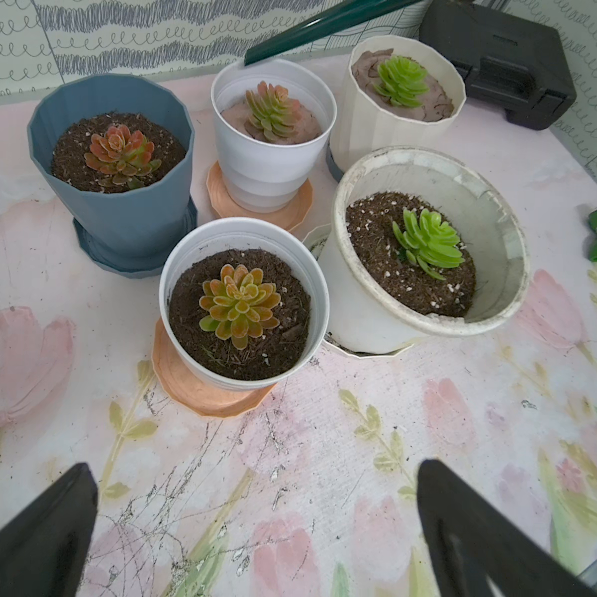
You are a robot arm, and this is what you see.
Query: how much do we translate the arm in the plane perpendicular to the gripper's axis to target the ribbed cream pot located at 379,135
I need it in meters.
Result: right by 0.136 and up by 0.065
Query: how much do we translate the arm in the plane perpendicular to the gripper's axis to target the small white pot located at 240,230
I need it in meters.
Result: left by 0.014 and up by 0.001
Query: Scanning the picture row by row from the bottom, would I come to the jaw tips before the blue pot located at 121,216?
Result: yes
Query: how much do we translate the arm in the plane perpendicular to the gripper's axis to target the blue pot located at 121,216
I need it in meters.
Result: left by 0.116 and up by 0.012
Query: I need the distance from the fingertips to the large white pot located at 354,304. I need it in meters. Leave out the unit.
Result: 0.205
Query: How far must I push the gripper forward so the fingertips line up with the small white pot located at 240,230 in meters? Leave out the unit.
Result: 0.217
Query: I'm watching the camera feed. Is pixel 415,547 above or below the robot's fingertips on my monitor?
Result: below
